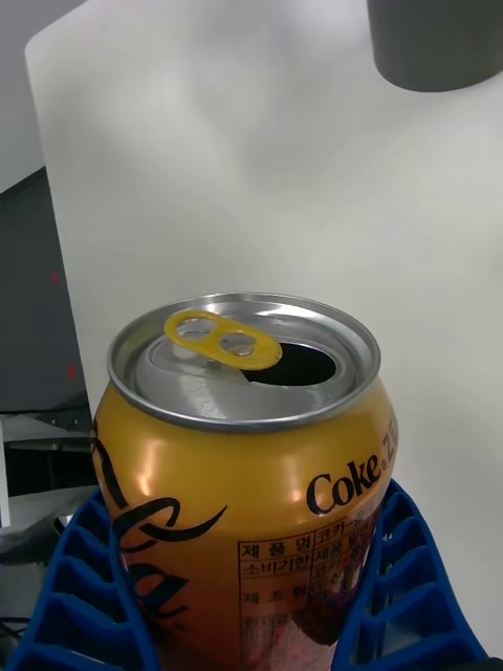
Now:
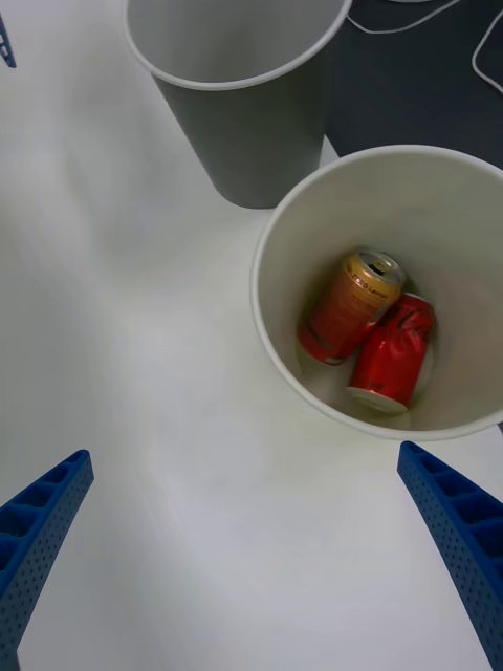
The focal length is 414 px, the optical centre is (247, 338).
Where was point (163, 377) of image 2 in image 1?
[348, 298]
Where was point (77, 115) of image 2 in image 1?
[210, 54]
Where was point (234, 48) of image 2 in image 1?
out of view
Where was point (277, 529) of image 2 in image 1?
out of view
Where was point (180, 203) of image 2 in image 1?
[344, 110]
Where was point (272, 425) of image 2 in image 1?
out of view
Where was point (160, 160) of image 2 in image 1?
[312, 75]
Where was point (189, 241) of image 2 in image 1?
[361, 145]
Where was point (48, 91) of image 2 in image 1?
[178, 40]
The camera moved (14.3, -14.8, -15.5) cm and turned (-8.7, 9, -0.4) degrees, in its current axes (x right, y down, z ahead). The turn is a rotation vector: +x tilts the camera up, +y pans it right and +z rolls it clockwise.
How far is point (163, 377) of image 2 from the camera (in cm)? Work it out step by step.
In image 1: (348, 298)
Lens distortion: small
With the camera's turn undone = (348, 298) rotated by (8.7, -9, 0.4) degrees = (283, 235)
Parallax in y = 235 - 377 = -142 px
Pixels from centre = 235 - 338 = -103 px
Depth = (focal length · move down - pixels from centre · move ahead) / parallax = (414 · (-14.8) - (-103) · (-15.5)) / (-142) = (-6127.2 - 1596.5) / (-142) = -7723.7 / (-142) = 54.4 cm
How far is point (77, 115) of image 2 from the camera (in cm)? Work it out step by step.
In image 1: (210, 54)
Lens distortion: too large to triangulate
Estimated depth ≈ 68.7 cm
